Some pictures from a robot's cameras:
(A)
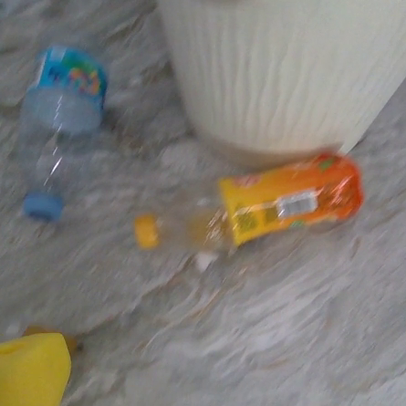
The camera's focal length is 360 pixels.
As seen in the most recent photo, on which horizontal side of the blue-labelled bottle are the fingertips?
right
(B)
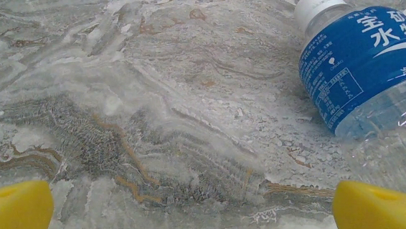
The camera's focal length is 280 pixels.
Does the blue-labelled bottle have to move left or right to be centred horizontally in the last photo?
left
